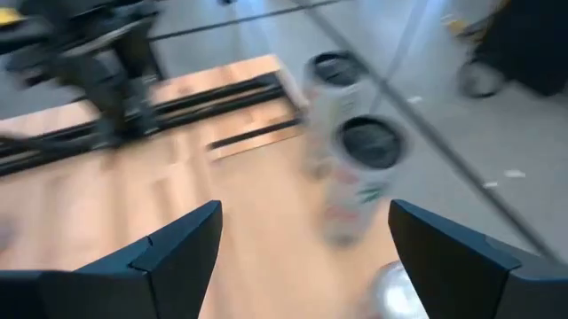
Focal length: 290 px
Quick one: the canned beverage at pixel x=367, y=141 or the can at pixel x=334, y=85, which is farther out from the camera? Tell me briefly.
I'd go with the can.
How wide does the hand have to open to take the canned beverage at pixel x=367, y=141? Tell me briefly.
Around 4.9 cm, I'd say.
